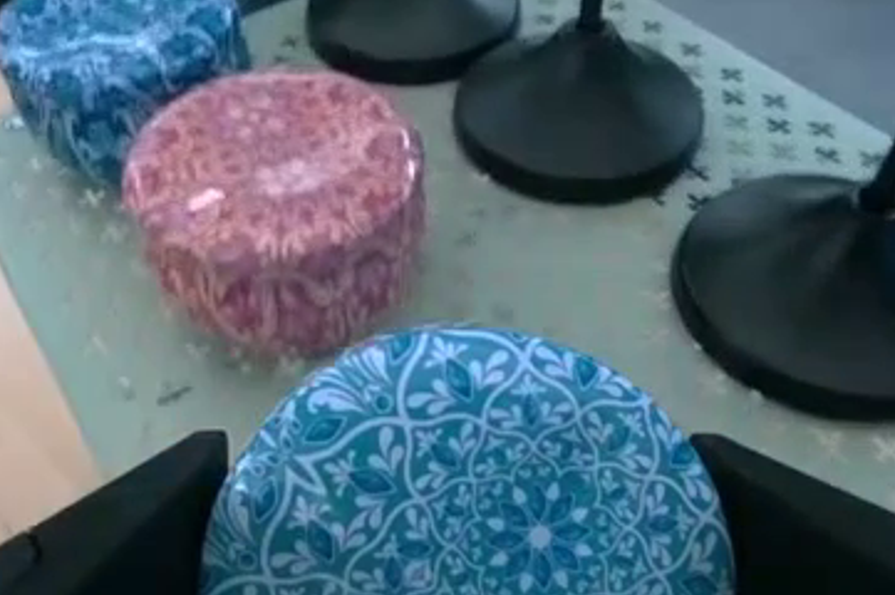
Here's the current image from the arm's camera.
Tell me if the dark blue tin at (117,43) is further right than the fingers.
no
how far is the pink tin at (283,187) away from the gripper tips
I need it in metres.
Estimated at 0.072 m.
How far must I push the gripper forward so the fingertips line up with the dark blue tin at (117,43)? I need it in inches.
4.2 in from the fingertips.
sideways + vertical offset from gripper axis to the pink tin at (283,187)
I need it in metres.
You'd move 0.031 m left and 0.027 m up.
